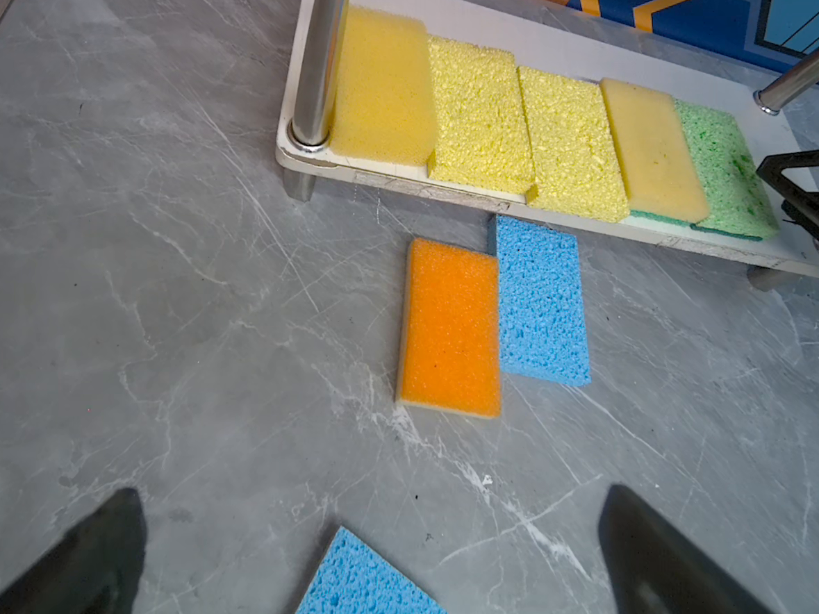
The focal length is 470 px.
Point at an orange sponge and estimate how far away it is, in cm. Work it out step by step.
Location: (449, 331)
Edge pixels: (448, 410), (460, 248)
Apparent span = √((460 − 448)² + (410 − 248)²) = 162 px
Real span ≈ 11.3 cm
Distance from the camera = focal length × real span / apparent span = 470 × 11.3 / 162 = 32.8 cm
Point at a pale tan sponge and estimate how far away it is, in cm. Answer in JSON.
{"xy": [385, 126], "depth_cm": 30.6}
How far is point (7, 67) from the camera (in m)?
0.35
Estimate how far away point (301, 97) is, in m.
0.28
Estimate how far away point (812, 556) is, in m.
0.35
